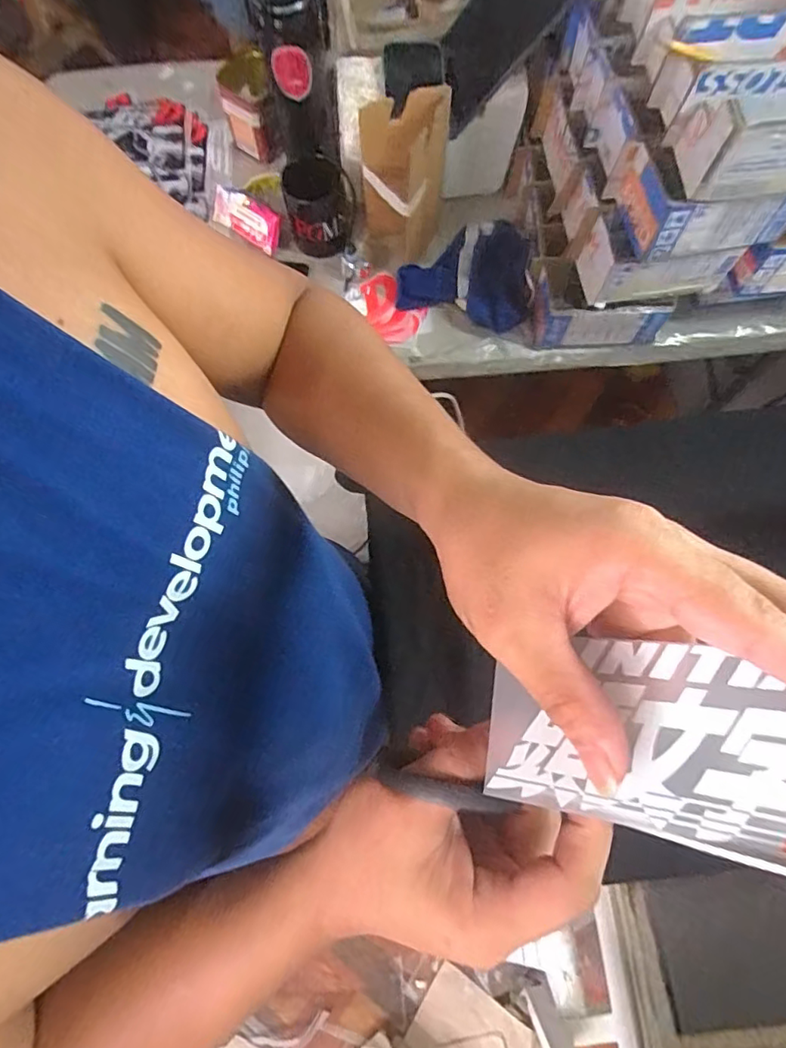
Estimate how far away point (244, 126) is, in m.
0.80
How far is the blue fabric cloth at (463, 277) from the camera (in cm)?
74.8
